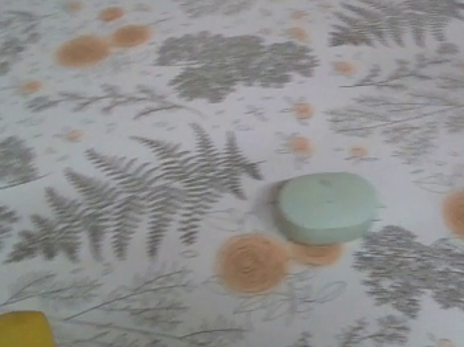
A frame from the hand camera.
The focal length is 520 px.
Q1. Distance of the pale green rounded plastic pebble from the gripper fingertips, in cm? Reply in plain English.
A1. Right now, the pale green rounded plastic pebble is 20.8 centimetres from the gripper tips.

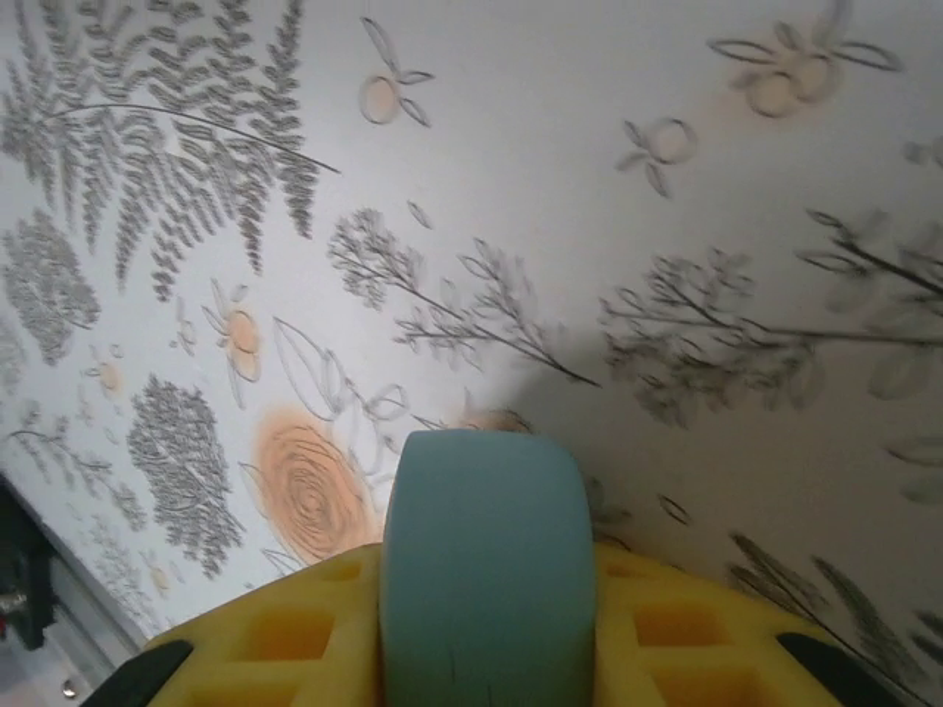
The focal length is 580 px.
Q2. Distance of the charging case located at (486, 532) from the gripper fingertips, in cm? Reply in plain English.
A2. Right now, the charging case located at (486, 532) is 2.9 centimetres from the gripper tips.

